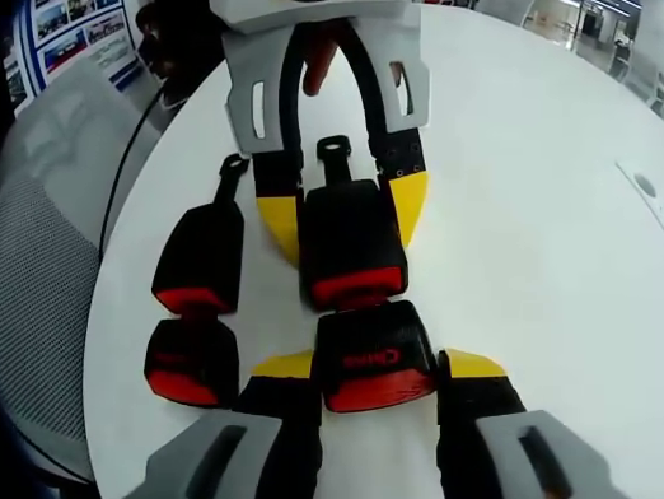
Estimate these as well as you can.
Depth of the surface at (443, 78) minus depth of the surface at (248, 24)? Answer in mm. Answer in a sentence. The difference in camera distance, the surface at (443, 78) minus the surface at (248, 24), is 228 millimeters.
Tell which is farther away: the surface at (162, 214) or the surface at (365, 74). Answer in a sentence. Of the surface at (162, 214) and the surface at (365, 74), the more remote from the camera is the surface at (162, 214).
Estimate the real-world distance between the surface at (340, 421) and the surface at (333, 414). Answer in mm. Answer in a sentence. The surface at (333, 414) lies at a distance from the surface at (340, 421) of about 5 millimeters.
